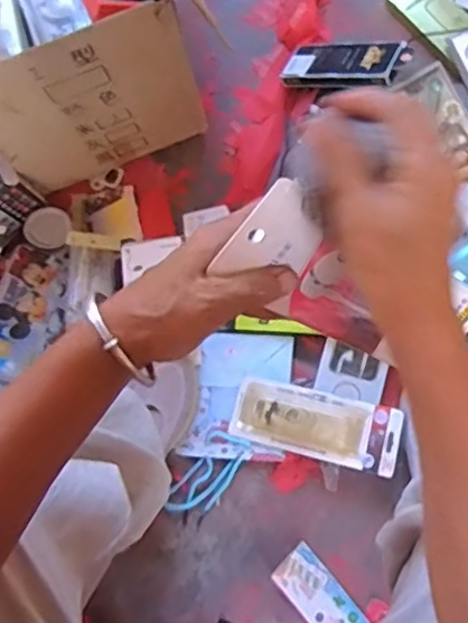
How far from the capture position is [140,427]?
0.78 meters

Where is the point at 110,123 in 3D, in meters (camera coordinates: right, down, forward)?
(-0.156, -0.245, 0.821)

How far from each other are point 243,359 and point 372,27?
538mm

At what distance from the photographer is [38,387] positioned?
358 millimetres

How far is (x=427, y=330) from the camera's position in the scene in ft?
1.00

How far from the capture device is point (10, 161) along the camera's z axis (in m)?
0.83

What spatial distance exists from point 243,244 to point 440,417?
5.42 inches

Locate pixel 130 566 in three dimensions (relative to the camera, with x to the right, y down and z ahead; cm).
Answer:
(-11.7, 29.9, 83.1)

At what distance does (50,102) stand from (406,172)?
0.56m

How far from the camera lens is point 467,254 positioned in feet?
2.47

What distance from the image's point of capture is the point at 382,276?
30.6cm

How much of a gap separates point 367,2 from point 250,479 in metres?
0.72

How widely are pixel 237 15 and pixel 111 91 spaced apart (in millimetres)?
317

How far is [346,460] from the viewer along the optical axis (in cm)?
79.0

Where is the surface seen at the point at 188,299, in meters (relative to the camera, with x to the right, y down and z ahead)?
(-0.022, -0.008, 0.348)

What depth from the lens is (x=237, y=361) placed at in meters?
0.85

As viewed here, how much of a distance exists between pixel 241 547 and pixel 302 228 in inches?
22.43

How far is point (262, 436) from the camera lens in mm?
820
